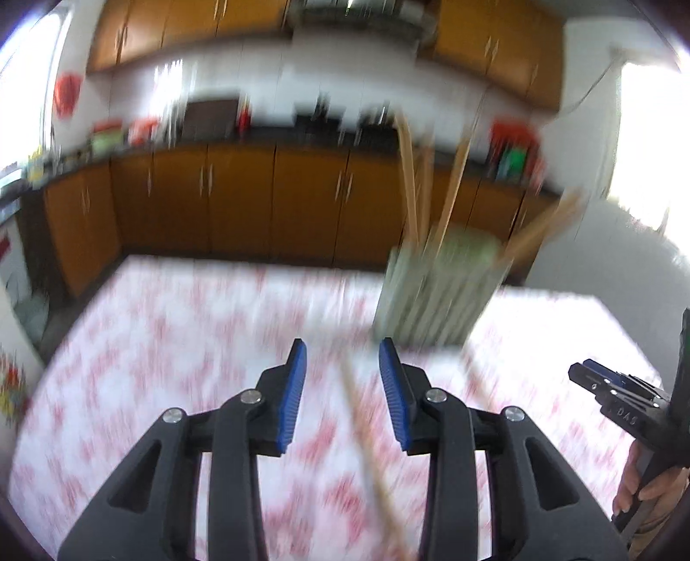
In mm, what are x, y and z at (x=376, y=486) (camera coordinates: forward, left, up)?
(181, -28, -180)

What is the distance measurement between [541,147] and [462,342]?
219.0 cm

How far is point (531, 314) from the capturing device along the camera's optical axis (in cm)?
44.6

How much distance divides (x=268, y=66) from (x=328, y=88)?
468 mm

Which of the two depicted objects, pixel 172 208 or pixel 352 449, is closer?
pixel 352 449

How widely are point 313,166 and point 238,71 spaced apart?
1.060 meters

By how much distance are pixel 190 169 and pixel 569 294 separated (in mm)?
2483

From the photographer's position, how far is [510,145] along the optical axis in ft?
5.107

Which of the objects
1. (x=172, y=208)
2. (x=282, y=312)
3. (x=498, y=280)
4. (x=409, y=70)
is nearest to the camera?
(x=498, y=280)

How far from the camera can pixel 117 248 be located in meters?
1.325

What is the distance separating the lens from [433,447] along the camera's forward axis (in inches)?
2.40

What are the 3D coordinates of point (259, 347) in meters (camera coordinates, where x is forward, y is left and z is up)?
(0.300, 0.103, -0.080)

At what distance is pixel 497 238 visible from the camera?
1565 mm

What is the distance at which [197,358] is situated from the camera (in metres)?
0.266

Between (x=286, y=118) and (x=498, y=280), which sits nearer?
(x=498, y=280)

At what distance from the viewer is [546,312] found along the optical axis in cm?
46.2

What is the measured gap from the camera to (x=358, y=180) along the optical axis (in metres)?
1.328

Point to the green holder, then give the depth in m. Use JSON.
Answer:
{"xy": [436, 294], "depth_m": 0.268}

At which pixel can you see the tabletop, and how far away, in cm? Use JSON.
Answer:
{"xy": [172, 346], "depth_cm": 26.9}
